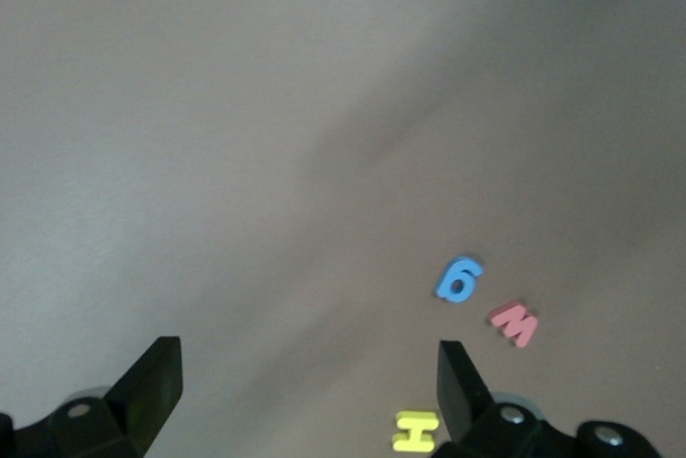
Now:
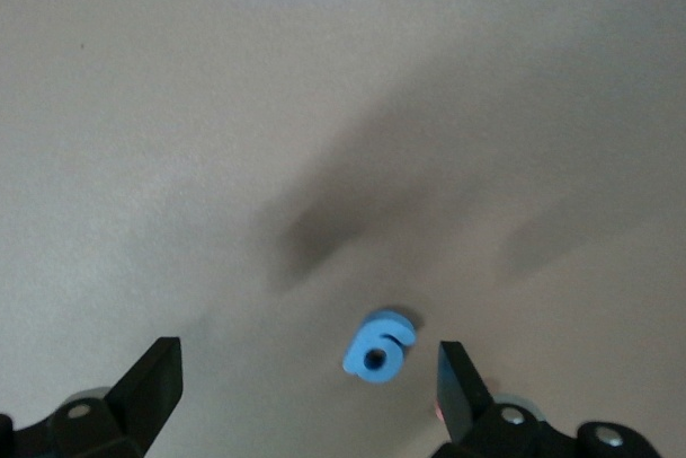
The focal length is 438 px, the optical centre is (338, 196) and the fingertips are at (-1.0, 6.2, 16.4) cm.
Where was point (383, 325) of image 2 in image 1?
[463, 264]
